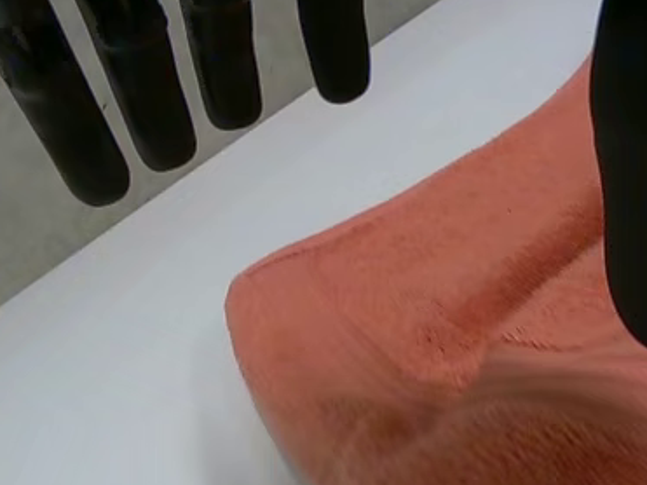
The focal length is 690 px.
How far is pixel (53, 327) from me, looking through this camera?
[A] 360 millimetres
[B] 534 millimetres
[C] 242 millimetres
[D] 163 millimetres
[B] 534 millimetres
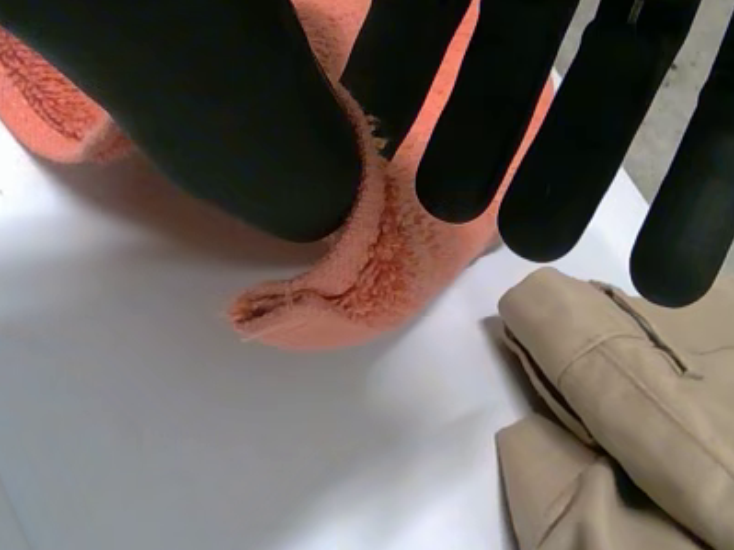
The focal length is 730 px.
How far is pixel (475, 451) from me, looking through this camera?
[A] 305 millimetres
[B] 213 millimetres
[B] 213 millimetres
